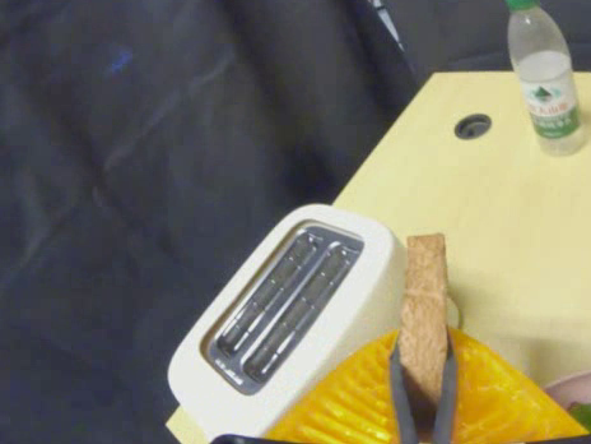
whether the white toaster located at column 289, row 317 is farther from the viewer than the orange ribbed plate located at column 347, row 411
Yep.

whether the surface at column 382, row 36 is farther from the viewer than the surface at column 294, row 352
Yep.

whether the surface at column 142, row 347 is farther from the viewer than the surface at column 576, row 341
Yep.

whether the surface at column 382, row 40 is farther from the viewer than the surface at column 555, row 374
Yep.

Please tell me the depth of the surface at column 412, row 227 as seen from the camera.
48.4 centimeters.

